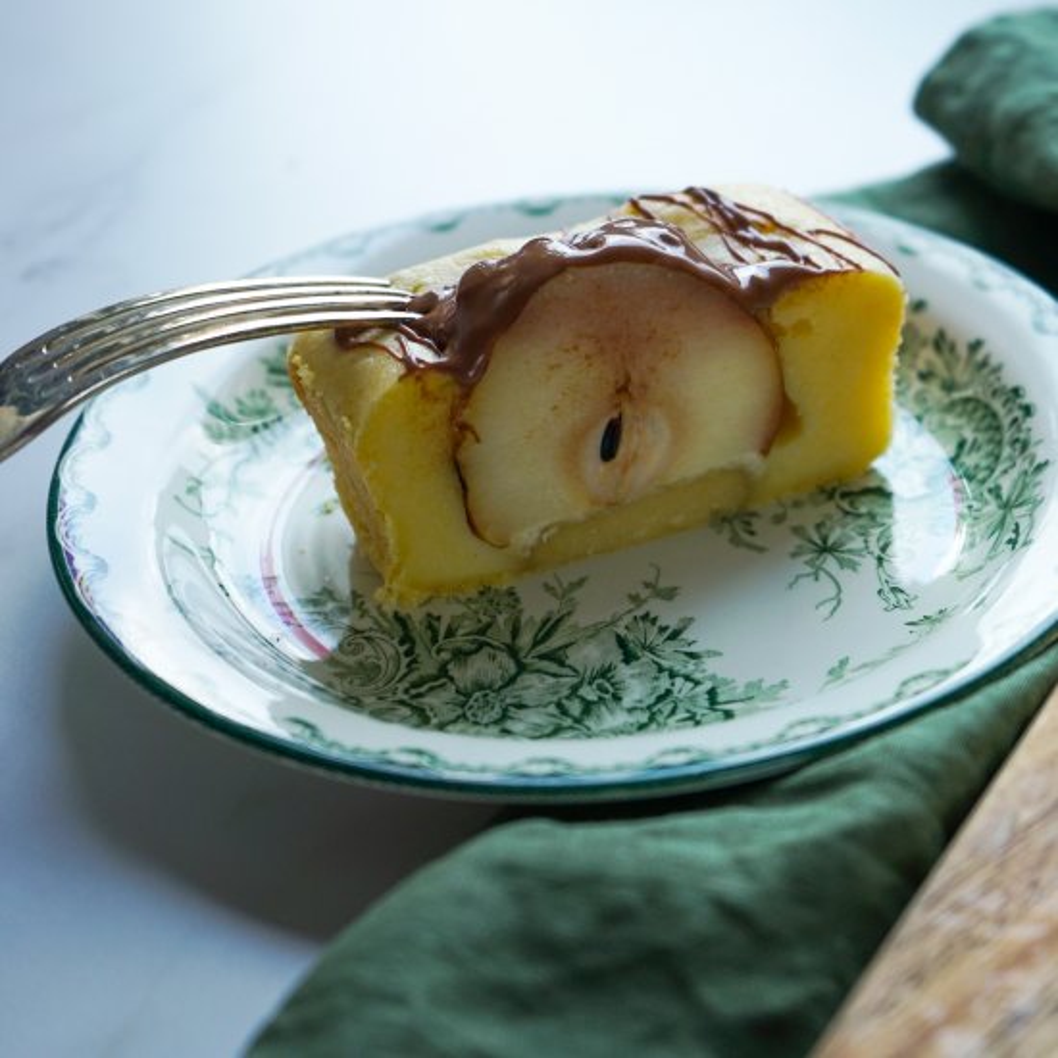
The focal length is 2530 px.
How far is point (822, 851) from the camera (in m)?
0.37
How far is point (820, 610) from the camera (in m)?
0.45
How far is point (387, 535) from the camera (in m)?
0.46
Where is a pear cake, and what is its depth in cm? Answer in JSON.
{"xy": [606, 387], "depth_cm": 45.7}
